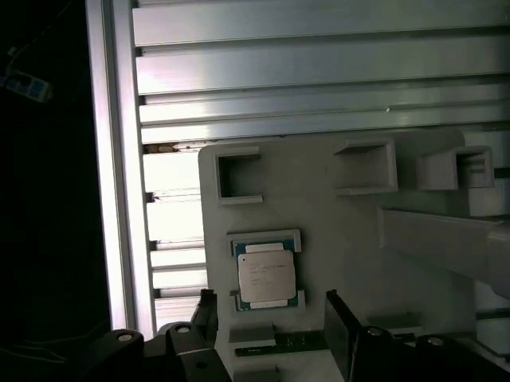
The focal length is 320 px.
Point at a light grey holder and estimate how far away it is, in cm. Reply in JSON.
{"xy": [367, 166], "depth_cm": 25.3}
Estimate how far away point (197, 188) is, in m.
0.260
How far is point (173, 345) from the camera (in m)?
0.098
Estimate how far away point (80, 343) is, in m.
1.100
